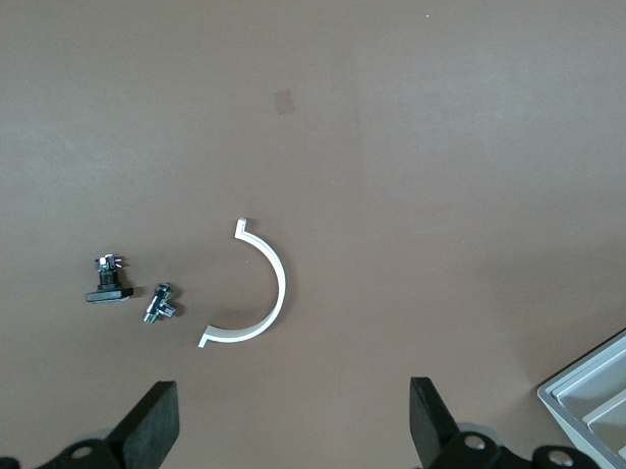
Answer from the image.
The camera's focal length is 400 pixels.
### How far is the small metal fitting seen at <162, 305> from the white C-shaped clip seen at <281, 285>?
17.3 centimeters

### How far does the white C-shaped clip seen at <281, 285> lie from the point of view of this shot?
55.2 centimeters

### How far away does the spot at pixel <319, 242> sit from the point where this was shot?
55.7 centimeters

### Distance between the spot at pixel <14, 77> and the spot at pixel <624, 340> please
91.8 centimeters

